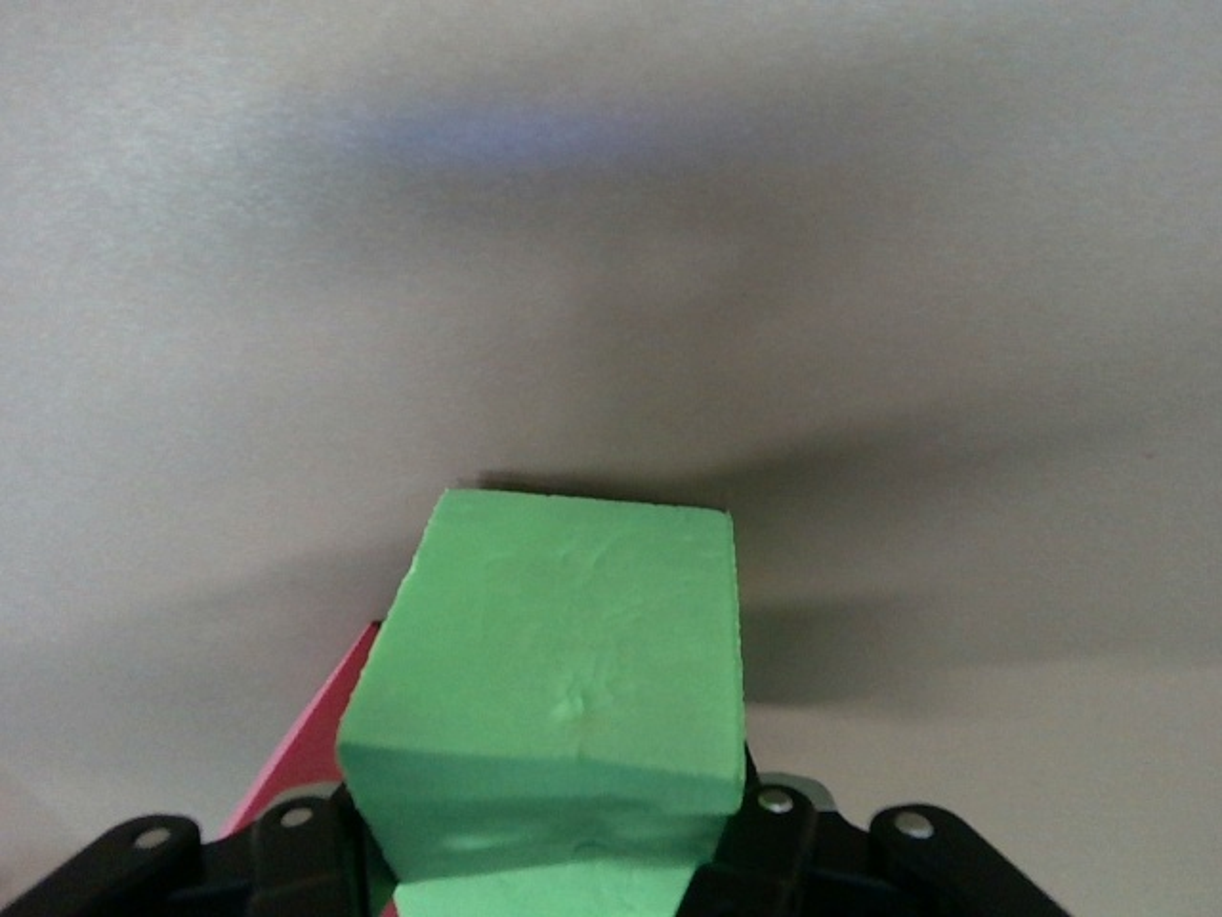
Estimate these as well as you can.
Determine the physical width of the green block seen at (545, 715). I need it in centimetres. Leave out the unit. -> 5.9
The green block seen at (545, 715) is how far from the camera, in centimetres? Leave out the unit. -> 10.9
